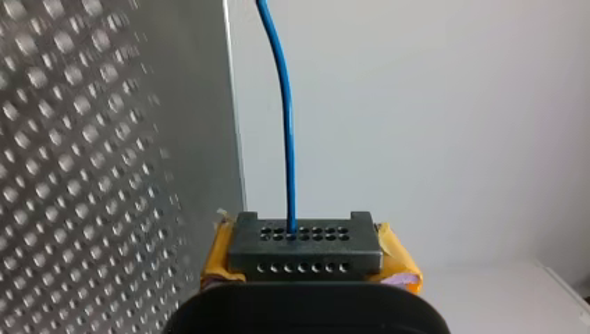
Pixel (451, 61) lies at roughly 105.2 centimetres from the camera.
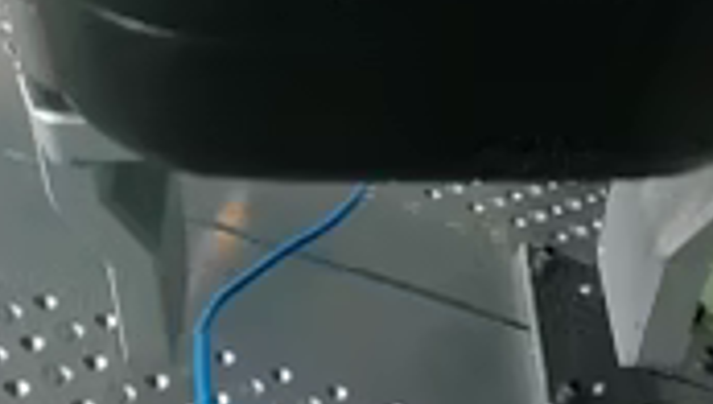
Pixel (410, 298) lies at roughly 47.0 centimetres from the camera.
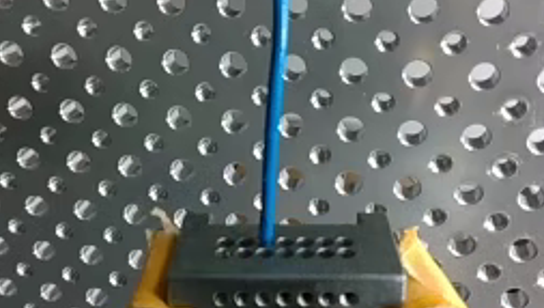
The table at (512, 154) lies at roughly 20.9 centimetres from the camera.
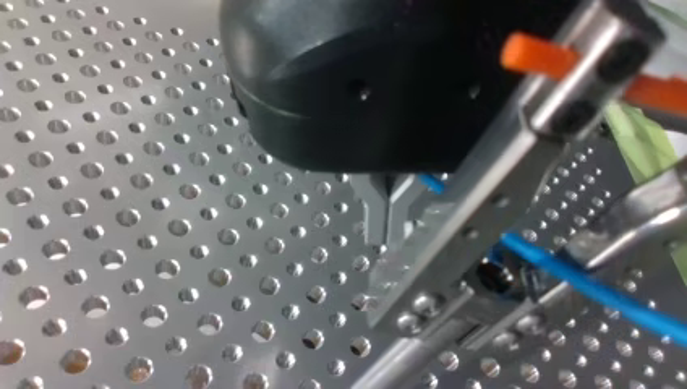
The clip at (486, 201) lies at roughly 6.0 centimetres from the camera.
